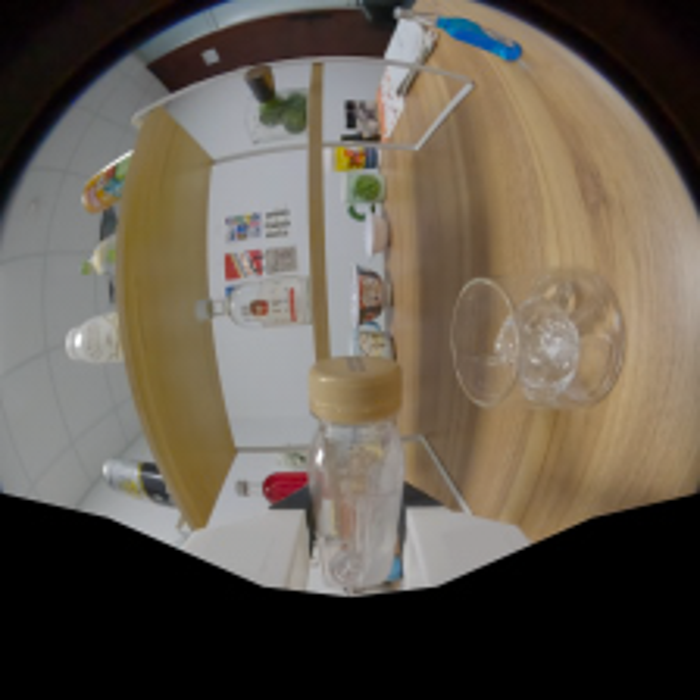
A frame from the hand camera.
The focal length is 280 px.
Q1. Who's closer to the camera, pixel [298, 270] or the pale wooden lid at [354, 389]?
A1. The pale wooden lid at [354, 389]

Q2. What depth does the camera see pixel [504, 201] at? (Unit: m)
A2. 0.18m

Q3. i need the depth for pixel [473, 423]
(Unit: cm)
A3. 27cm

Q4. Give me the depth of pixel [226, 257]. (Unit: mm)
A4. 1855mm

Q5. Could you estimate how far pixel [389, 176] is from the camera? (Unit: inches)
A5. 20in

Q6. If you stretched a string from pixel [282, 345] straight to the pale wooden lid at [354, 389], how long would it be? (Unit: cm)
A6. 205cm

